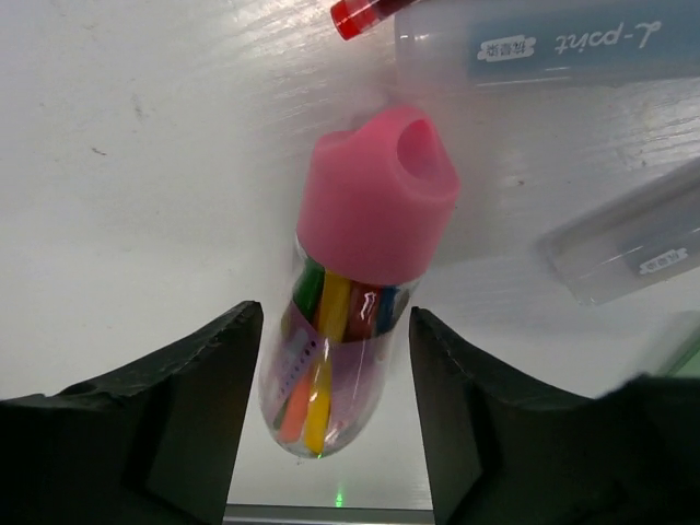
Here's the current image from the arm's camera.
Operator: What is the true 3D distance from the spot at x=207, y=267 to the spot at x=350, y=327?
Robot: Approx. 8.1 centimeters
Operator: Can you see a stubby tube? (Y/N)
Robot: Y
